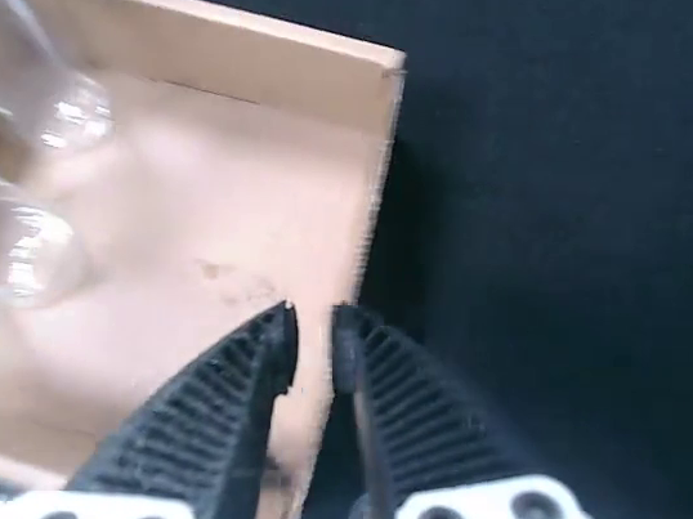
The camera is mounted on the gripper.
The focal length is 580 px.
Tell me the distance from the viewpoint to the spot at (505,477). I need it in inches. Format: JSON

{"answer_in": 3.4}

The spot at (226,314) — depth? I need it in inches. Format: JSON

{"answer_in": 8.3}

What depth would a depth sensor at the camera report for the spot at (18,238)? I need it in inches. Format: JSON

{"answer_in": 8.5}

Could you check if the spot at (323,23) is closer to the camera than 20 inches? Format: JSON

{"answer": true}

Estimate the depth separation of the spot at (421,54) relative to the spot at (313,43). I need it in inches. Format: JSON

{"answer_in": 2.1}

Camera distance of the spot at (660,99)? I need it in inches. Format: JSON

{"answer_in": 9.2}

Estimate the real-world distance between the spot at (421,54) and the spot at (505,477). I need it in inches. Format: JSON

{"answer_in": 7.4}

